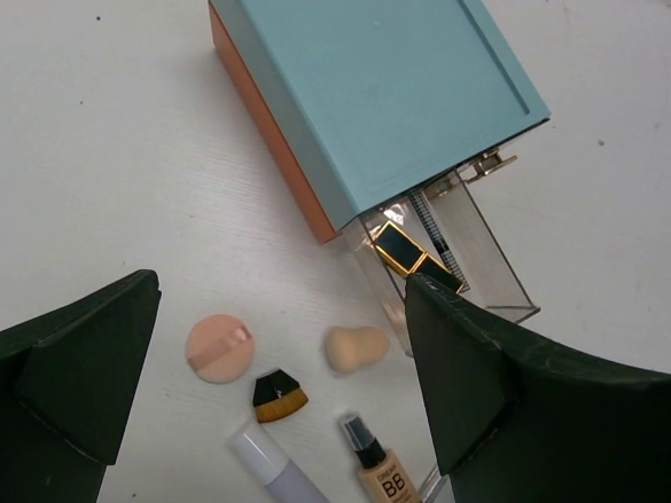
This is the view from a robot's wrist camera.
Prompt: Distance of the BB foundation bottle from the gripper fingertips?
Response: 0.302 metres

